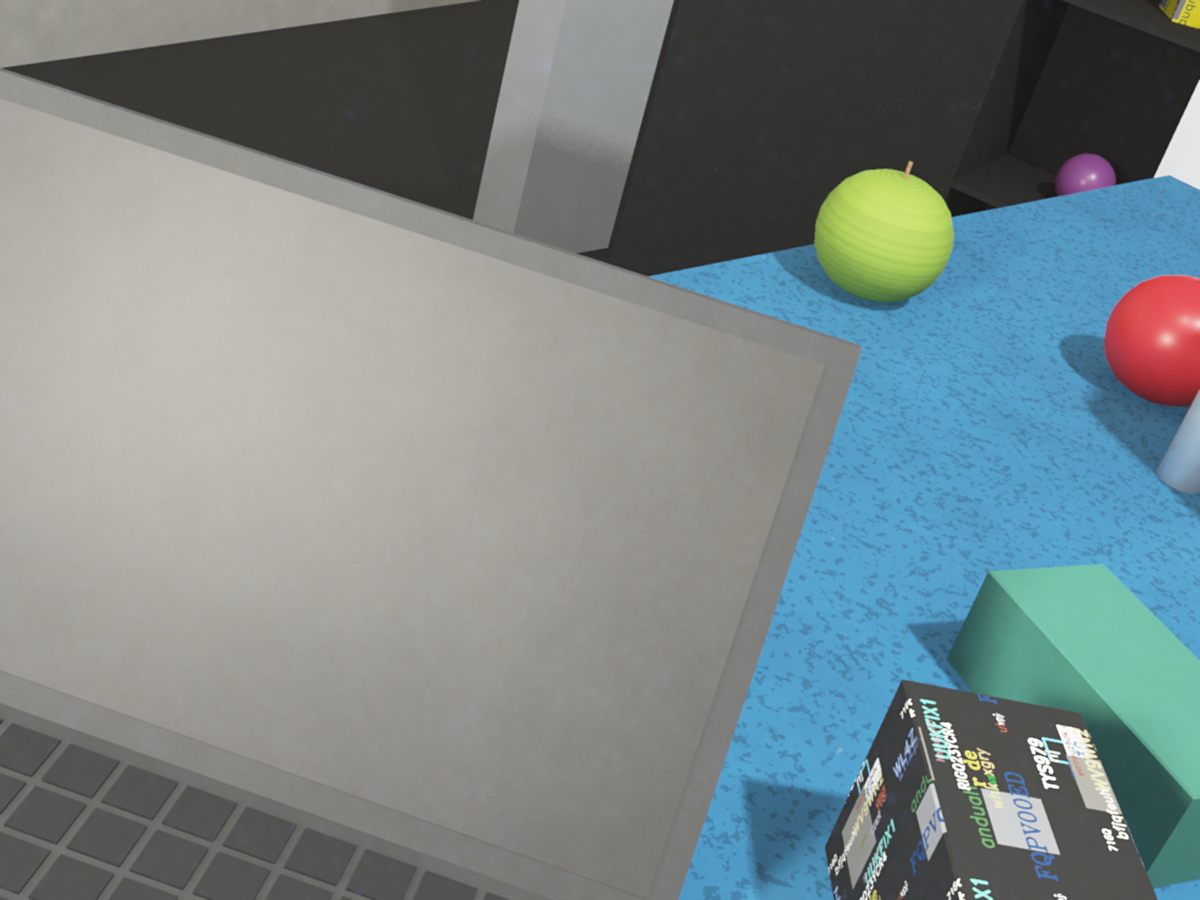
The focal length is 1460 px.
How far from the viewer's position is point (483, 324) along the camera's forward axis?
0.434m

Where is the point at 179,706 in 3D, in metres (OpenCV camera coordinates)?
(-0.127, 0.078, 0.441)

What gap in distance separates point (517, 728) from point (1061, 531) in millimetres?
382

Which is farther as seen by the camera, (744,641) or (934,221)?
(934,221)

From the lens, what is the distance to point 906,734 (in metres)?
0.442

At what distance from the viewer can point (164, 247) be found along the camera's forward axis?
1.449ft

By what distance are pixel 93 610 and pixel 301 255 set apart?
12.5cm

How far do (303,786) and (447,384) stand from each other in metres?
0.129

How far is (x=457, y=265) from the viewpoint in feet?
1.427

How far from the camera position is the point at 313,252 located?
438mm

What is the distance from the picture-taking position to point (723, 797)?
50.4cm

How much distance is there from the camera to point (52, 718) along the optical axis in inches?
17.50

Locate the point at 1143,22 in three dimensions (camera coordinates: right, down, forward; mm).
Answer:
(568, -447, 1524)

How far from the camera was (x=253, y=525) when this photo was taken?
439 mm

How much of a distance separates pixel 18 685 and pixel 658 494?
204mm

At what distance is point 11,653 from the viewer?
0.445 meters

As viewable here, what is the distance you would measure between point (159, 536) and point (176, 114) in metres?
2.878

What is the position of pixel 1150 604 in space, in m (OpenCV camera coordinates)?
(0.257, 0.072, 0.680)

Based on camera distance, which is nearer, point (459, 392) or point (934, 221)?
point (459, 392)

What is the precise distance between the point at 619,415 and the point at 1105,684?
226 mm
